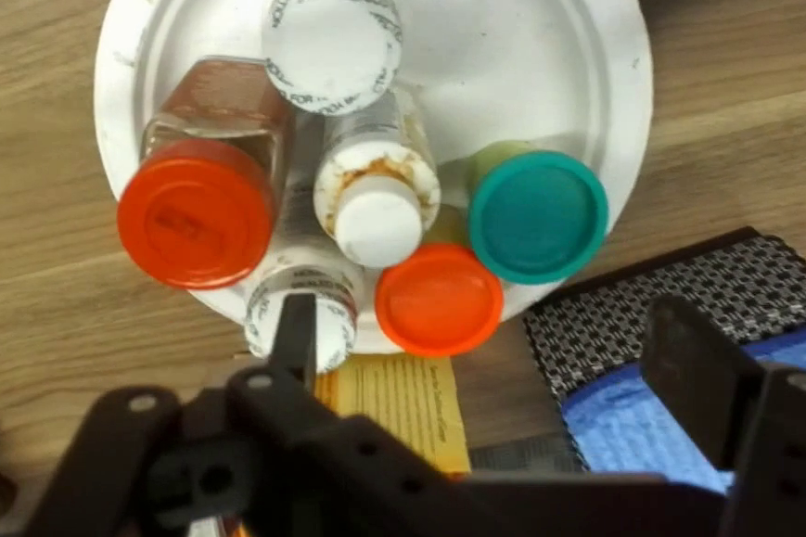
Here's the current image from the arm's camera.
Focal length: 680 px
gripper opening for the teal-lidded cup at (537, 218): 2 inches
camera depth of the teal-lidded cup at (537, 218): 10 inches
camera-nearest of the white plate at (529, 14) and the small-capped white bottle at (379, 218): the small-capped white bottle
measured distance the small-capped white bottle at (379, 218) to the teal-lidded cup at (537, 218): 3 inches
